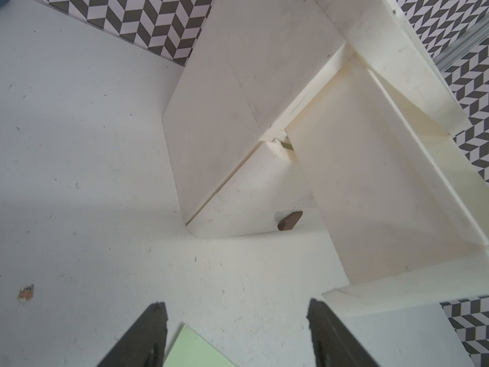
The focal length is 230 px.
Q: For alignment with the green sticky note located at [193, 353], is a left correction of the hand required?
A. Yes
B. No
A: A. Yes
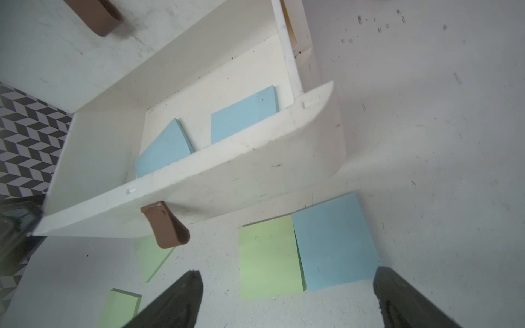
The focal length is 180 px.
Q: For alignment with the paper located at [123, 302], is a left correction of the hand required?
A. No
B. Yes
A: B. Yes
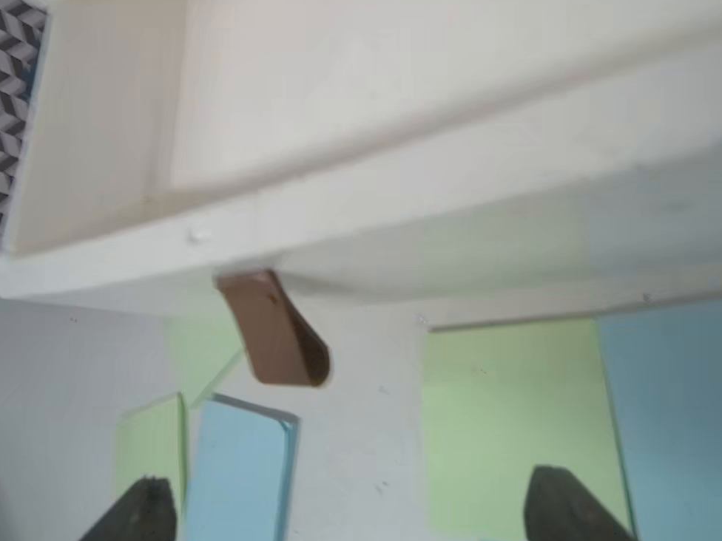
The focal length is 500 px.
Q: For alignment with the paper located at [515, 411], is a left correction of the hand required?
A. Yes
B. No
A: B. No
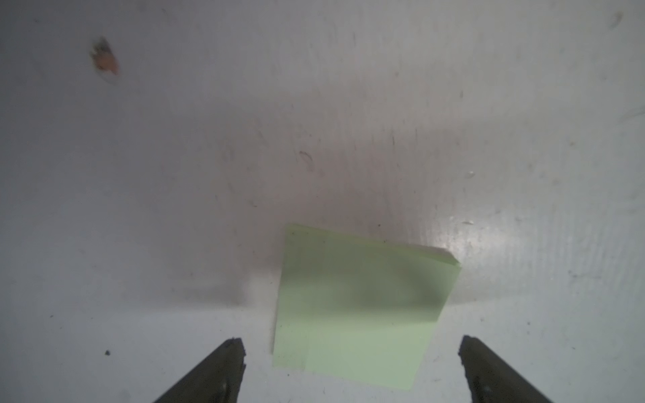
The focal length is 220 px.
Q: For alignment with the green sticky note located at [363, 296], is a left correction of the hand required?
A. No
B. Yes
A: A. No
